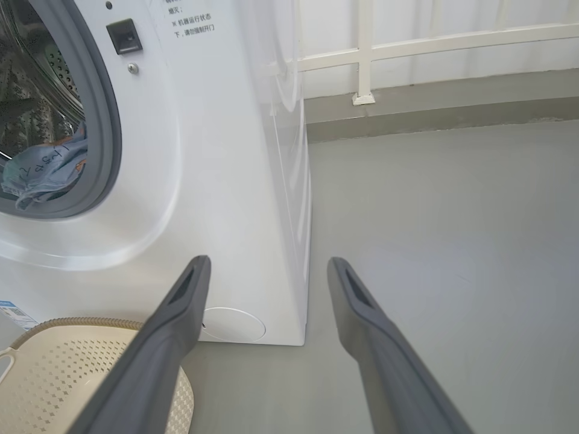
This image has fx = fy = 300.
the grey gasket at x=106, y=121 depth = 9.8 in
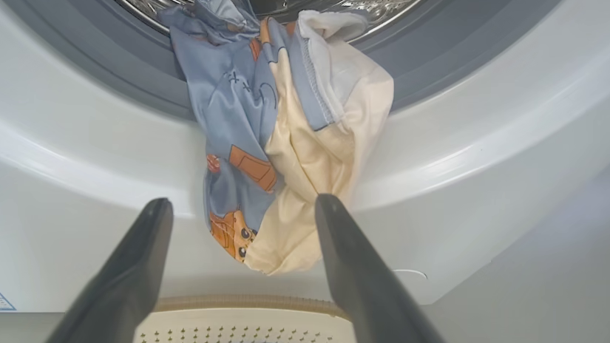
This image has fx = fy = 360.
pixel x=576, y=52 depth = 9.4 in
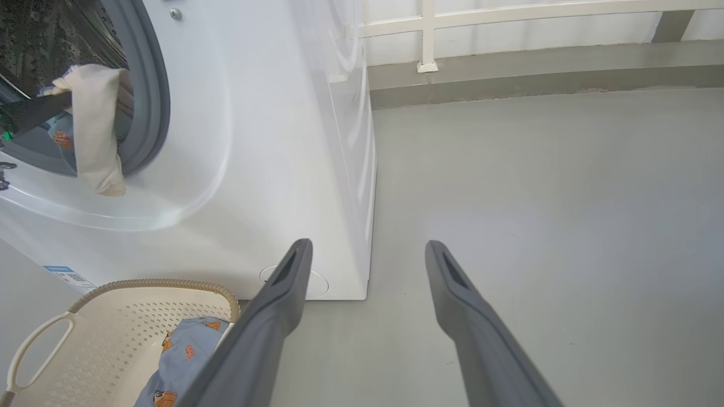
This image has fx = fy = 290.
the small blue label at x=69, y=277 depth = 19.0 in
